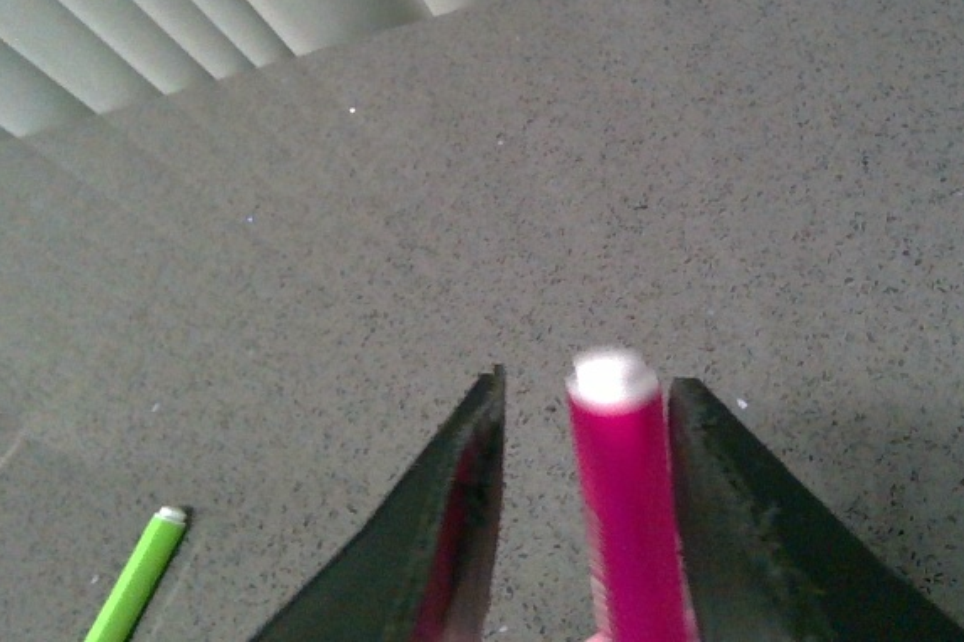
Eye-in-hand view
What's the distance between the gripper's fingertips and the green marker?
282 mm
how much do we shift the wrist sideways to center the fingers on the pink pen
right: 8 mm
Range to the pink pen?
108 mm
